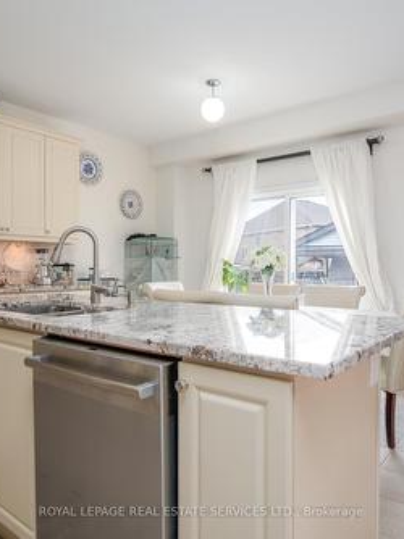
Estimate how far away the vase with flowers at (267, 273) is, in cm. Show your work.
Endpoints: (267, 245), (267, 295)
Physical span ≈ 36.2 cm
Span in the image = 295 - 245 = 50 px
Focal length ≈ 400 px
Distance = focal length * physical span / span in the image = 400 * 36.2 / 50 = 289.6 cm
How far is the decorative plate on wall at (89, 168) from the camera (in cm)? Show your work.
Endpoints: (90, 152), (90, 185)
Physical span ≈ 38.6 cm
Span in the image = 185 - 152 = 33 px
Distance = focal length * physical span / span in the image = 400 * 38.6 / 33 = 467.9 cm
